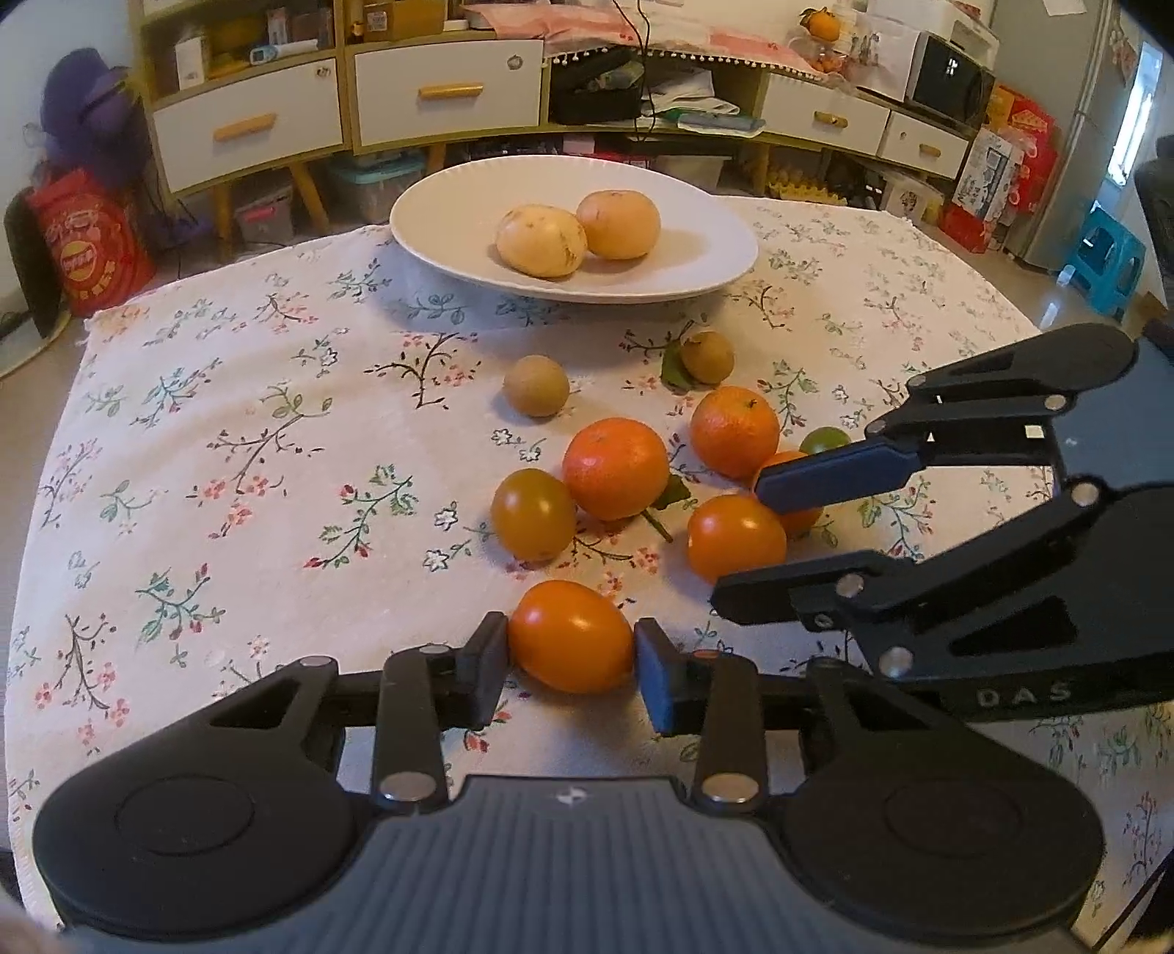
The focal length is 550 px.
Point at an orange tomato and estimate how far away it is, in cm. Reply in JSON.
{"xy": [571, 637], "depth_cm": 14.4}
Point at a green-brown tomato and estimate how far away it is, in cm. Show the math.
Location: (533, 511)
Opposite edges: (533, 468), (533, 563)
Apparent size = 563 − 468 = 95 px
True size ≈ 3.2 cm
Depth = focal length × true size ÷ apparent size = 550 × 3.2 ÷ 95 = 18.5 cm
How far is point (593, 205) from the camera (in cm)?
28.5
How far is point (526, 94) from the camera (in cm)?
85.9
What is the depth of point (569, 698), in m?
0.161
